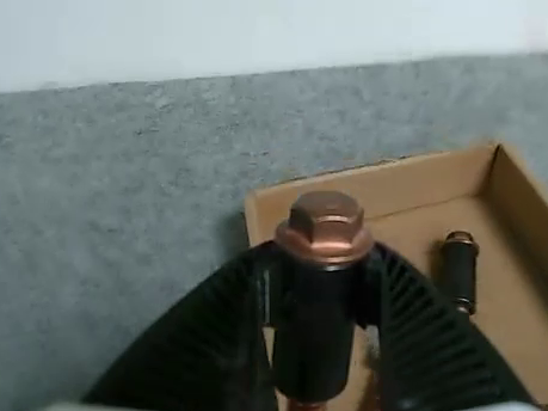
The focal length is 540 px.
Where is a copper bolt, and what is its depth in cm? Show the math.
Location: (324, 231)
Opposite edges: (293, 206), (364, 254)
Apparent span = sqrt((364 - 293)**2 + (254 - 206)**2) = 86 px
Physical span ~ 1.8 cm
Depth = focal length * physical span / apparent span = 540 * 1.8 / 86 = 11.3 cm
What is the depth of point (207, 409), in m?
0.076
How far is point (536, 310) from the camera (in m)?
0.273
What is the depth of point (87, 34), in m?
0.425
